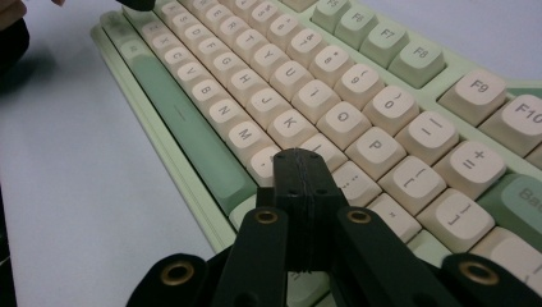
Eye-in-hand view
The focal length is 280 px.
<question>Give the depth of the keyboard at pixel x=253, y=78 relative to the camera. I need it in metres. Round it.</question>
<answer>0.14</answer>
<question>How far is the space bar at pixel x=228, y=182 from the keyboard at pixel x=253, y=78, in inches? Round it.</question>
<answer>2</answer>
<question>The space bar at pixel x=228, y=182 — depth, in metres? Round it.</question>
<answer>0.12</answer>
